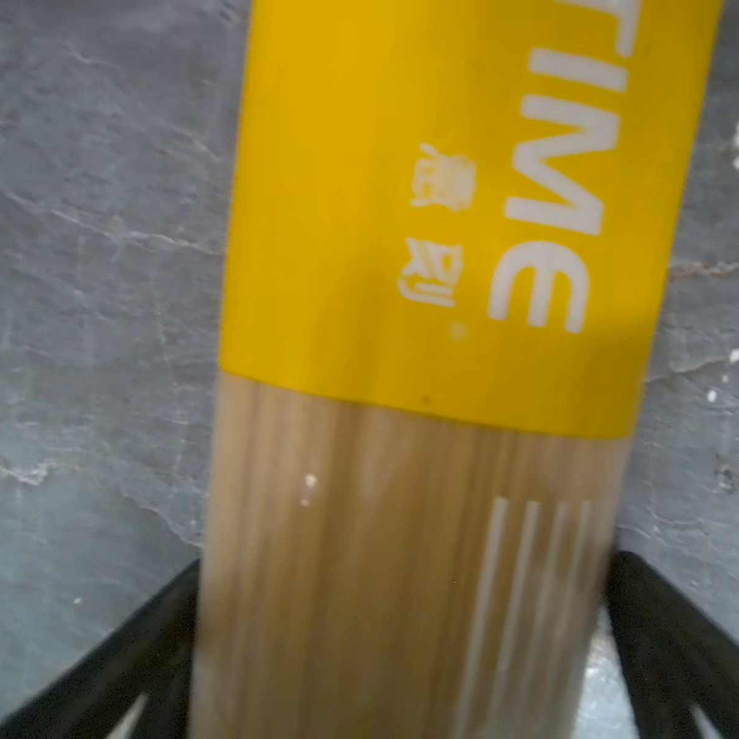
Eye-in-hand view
TCP correction for the long yellow spaghetti pack at [432, 255]:
Right: 2 mm, up: 72 mm
depth reading for the long yellow spaghetti pack at [432, 255]:
62 mm
